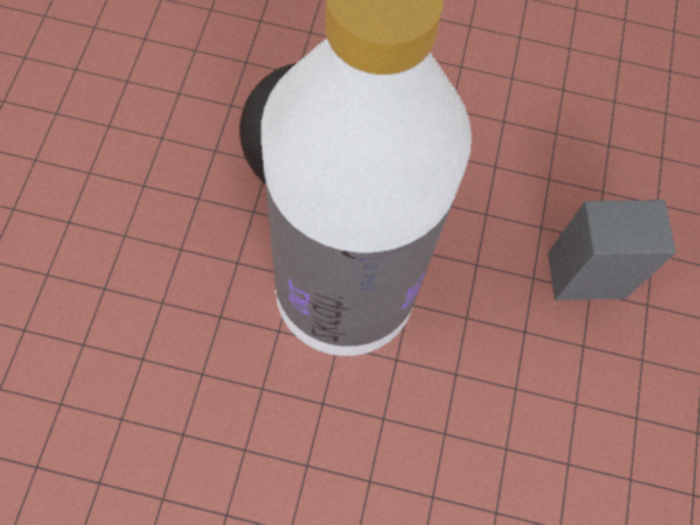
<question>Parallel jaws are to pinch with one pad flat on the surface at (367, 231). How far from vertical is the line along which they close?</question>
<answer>89 degrees</answer>
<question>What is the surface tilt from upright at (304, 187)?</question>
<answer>27 degrees</answer>
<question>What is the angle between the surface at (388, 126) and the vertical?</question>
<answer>27 degrees</answer>
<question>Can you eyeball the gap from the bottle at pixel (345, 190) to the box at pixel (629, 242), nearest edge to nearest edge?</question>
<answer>0.07 m</answer>
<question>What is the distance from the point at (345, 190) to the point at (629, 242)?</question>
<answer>0.16 m</answer>
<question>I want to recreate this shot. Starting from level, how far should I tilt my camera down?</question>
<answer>67 degrees</answer>
